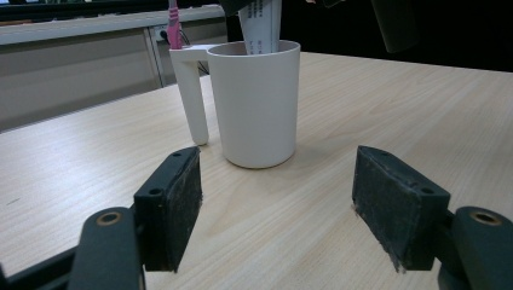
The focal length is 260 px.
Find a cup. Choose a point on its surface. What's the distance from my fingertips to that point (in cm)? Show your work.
Where the fingertips would meet: pixel (278, 162), depth ≈ 11.4 cm
Cup: pixel (255, 79), depth ≈ 18.7 cm
Forward = object depth − fingertip depth = 18.7 − 11.4 = 7.3 cm
Right of the fingertips ≈ -1.0 cm
Down from the fingertips ≈ -5.5 cm
Distance = √(forward² + right² + down²) = √(7.3² + (-1.0)² + (-5.5)²) = 9.2 cm
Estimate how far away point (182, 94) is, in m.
0.249
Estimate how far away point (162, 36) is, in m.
1.601
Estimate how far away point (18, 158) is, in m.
0.285
